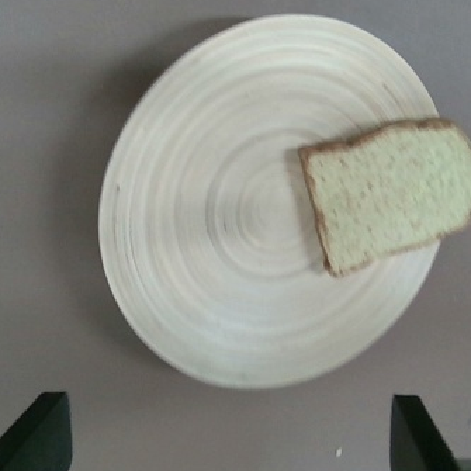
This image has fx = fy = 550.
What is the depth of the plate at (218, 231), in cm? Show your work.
Real size: about 30.0 cm
Opposite edges: (265, 17), (269, 387)
Apparent size = sqrt((269 - 265)^2 + (387 - 17)^2) = 370 px
Depth = focal length * real size / apparent size = 550 * 30.0 / 370 = 44.6 cm
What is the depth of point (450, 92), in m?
0.514
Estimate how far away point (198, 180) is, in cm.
42.4
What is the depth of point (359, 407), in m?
0.583
